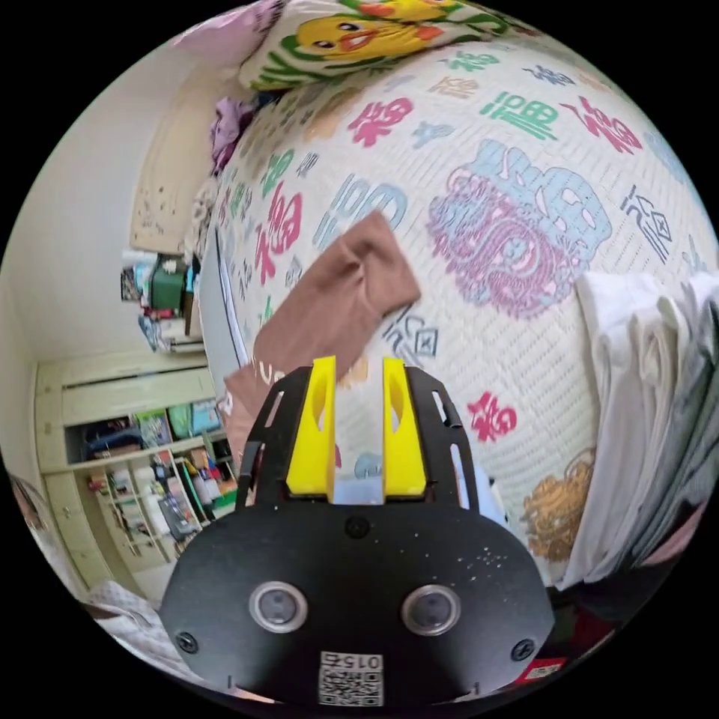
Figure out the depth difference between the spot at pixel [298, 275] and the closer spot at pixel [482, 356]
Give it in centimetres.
14.5 cm

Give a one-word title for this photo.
Bedroom

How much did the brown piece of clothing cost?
I can't tell its price from the photo.

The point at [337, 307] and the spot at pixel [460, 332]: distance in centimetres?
14.8 cm

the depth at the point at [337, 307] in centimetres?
25.1 cm

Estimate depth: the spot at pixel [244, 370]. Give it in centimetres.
49.3 cm

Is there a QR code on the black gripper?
Yes, there is a QR code on the gripper.

